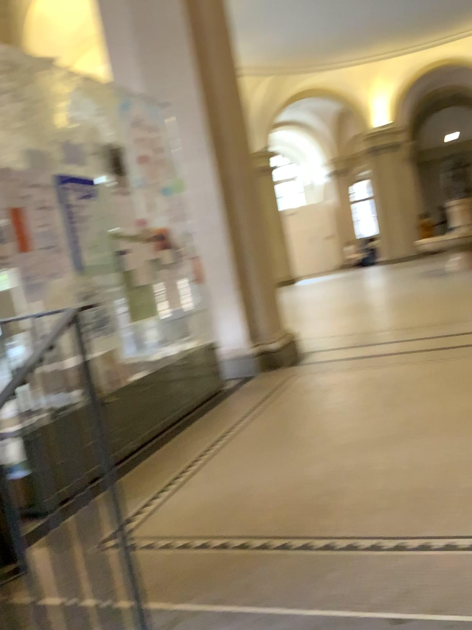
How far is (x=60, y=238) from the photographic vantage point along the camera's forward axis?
3374 mm

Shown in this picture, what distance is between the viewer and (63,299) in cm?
321

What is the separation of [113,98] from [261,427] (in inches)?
97.1

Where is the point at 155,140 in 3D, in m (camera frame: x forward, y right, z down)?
(4.69, -0.63, -1.37)

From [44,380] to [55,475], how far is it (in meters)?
0.59

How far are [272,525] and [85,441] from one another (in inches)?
53.3

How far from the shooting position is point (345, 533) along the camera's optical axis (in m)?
2.14

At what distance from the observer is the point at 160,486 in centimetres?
298

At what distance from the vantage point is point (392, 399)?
3.75 metres

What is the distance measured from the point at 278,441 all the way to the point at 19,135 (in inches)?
85.7

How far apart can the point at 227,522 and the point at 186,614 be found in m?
0.63

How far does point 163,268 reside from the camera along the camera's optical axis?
180 inches

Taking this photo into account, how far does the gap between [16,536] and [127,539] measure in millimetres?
440

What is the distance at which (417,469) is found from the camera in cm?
260

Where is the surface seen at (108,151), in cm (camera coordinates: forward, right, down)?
(399, -85, -109)

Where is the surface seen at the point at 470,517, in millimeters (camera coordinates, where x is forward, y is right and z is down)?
(2097, 825, 711)

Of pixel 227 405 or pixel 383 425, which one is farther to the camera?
pixel 227 405

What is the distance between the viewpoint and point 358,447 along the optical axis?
3.02 metres

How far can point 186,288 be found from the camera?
194 inches

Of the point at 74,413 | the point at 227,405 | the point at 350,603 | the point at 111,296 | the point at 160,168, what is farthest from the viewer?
the point at 160,168

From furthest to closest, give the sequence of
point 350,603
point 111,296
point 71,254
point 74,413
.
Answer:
point 111,296 → point 71,254 → point 74,413 → point 350,603
